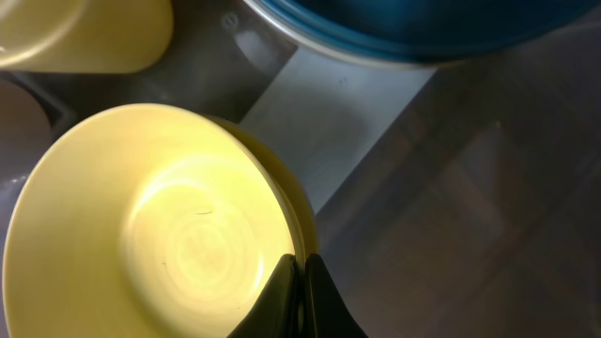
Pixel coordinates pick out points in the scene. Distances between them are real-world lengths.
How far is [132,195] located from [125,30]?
0.241 ft

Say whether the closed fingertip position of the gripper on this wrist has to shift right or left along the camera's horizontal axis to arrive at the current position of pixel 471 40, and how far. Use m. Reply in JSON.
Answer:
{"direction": "right", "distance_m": 0.059}

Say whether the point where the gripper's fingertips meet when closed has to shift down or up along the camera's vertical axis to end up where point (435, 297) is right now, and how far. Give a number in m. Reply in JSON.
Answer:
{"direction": "down", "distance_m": 0.056}

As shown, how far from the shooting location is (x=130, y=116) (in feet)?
0.378

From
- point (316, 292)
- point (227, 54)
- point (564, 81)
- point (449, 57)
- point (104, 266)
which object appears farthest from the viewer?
point (564, 81)

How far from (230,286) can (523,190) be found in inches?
7.87

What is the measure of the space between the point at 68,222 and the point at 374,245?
16.9 cm

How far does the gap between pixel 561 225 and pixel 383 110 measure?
155 mm

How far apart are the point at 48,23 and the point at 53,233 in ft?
0.293

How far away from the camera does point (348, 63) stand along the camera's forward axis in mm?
181

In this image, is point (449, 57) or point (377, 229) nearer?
point (449, 57)

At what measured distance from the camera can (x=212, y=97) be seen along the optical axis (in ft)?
0.588

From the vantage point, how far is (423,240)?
0.205 m

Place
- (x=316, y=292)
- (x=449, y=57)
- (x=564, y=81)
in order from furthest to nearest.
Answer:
(x=564, y=81) > (x=449, y=57) > (x=316, y=292)

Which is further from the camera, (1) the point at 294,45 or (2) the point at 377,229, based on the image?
(2) the point at 377,229

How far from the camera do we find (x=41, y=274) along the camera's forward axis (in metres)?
0.124

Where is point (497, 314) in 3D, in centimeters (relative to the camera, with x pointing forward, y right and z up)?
(21.8, 14.4, -10.6)

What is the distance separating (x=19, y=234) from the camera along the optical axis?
0.118 meters

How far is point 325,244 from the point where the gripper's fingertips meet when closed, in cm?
10.7

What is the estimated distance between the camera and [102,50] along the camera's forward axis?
11.2 cm

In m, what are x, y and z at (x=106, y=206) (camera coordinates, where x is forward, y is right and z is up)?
(0.141, -0.089, -0.018)

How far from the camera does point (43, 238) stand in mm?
125

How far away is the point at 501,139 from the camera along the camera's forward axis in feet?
0.654

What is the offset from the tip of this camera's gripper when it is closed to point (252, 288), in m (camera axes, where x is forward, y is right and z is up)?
(0.050, -0.022, -0.023)

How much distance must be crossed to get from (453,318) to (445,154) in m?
0.119

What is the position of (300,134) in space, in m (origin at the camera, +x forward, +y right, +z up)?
(0.185, 0.001, 0.020)

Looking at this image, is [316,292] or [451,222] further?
[451,222]
